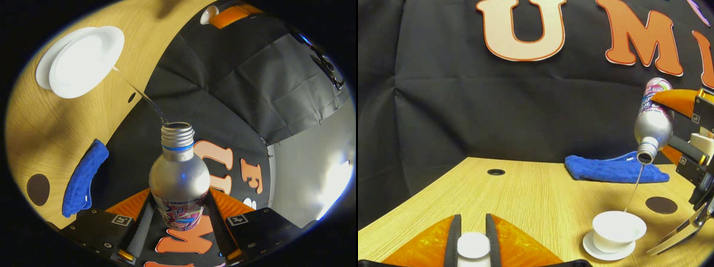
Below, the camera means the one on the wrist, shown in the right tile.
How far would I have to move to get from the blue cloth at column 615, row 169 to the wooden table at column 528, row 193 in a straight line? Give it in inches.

12.0

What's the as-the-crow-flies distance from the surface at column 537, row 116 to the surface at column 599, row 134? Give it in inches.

9.5

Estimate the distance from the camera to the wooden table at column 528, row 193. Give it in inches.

18.0

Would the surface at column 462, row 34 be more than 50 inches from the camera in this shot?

no

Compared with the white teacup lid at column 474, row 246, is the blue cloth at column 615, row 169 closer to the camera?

no

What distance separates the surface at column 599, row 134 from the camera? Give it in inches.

26.4

